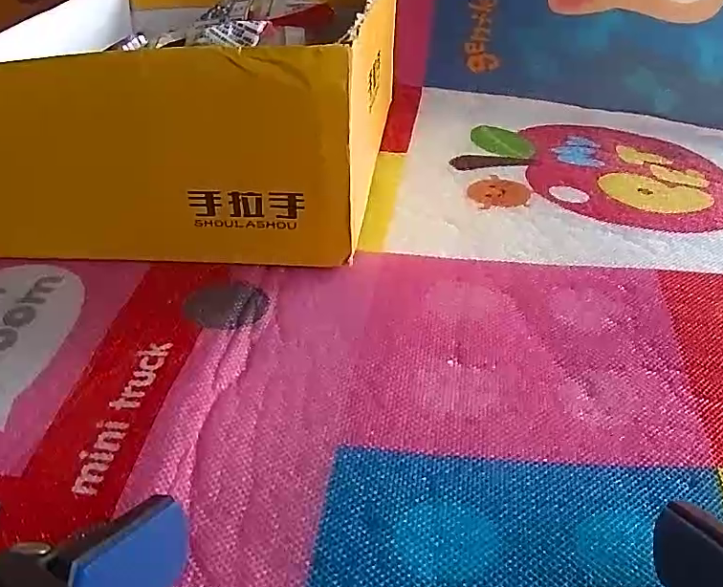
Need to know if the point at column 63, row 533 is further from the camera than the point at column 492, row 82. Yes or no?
no
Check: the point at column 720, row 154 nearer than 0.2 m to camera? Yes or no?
no
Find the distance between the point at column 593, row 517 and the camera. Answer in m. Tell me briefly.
The point at column 593, row 517 sits about 0.157 m away.
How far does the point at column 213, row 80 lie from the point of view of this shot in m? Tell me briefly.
Approximately 0.213 m.
